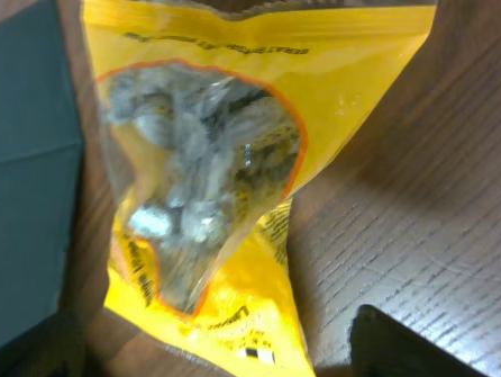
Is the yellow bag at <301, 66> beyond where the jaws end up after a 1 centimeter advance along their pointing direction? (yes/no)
yes

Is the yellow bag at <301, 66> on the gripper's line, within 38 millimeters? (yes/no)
no

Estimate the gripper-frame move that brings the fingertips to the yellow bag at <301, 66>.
21 millimeters right, 64 millimeters up, 23 millimeters forward

